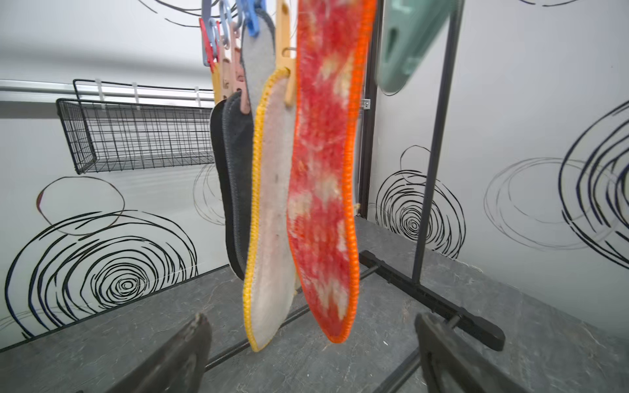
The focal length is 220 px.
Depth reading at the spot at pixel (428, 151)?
664 millimeters
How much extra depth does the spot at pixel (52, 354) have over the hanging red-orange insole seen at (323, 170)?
232 millimeters
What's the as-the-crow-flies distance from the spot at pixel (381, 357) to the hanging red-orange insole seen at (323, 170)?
358 millimeters
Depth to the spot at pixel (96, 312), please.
484 millimeters
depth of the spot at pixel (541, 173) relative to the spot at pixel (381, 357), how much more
101 millimeters
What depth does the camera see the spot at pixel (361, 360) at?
362 millimeters
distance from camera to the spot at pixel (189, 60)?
470 millimeters
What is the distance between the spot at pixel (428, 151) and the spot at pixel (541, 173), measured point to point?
255 millimeters
